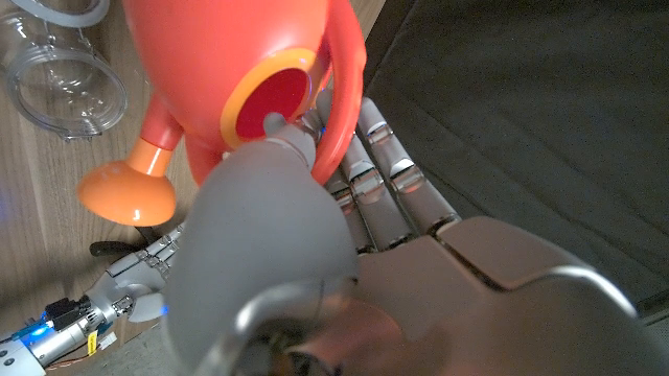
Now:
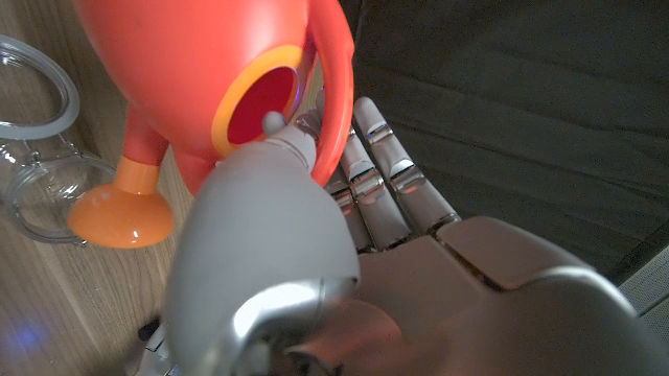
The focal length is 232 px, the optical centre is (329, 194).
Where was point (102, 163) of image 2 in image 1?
[111, 71]
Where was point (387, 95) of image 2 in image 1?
[396, 117]
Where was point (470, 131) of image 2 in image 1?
[458, 177]
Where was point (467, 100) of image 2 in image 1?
[463, 149]
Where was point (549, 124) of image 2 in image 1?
[524, 198]
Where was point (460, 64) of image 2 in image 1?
[467, 114]
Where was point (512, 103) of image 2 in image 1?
[500, 167]
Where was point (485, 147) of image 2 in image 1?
[465, 197]
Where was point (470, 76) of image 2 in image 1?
[473, 129]
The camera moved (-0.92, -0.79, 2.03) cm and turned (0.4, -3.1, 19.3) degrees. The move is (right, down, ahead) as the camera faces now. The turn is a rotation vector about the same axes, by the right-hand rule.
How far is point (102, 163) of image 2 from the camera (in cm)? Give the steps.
Match in image 1: (111, 71)
Lens distortion: small, but non-square pixels can throw off triangulation
Depth ~ 27.6 cm
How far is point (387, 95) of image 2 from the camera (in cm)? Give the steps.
Match in image 1: (396, 117)
Lens distortion: small, but non-square pixels can throw off triangulation
Depth ~ 62.3 cm
